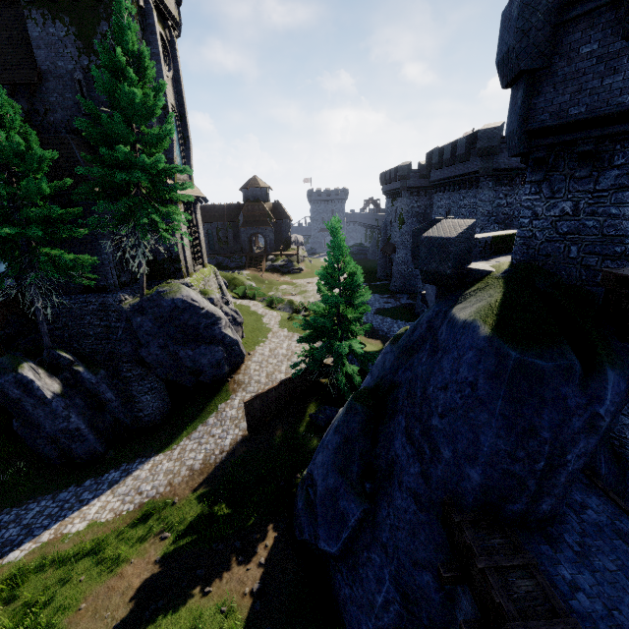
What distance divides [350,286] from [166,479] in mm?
13386

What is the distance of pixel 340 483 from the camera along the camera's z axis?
10.9 metres

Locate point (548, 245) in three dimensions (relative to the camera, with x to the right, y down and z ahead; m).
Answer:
(6.56, -1.94, 8.80)

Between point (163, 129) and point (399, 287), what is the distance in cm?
3745

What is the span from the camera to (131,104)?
527 inches

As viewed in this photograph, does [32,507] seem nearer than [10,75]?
Yes

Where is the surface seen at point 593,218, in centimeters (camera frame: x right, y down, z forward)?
(699, -241, 789)

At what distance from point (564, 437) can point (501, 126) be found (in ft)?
78.4

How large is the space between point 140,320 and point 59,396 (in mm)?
5445

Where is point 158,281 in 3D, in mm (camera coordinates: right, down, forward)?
(-10819, -2287, 21844)

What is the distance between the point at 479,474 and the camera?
711 cm

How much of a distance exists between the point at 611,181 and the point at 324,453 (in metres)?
11.6

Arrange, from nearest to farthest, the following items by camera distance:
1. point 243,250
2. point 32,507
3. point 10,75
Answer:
point 32,507 → point 10,75 → point 243,250

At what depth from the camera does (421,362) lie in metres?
10.1

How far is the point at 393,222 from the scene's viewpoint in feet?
159

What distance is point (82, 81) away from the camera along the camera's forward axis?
18.1 meters

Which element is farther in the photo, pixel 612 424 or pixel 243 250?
pixel 243 250

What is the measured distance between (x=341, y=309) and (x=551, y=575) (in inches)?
568

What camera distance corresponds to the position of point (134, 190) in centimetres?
1516

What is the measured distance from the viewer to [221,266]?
182 ft

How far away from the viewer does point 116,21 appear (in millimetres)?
13172

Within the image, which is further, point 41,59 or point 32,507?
point 41,59

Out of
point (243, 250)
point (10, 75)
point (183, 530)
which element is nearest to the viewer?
point (183, 530)
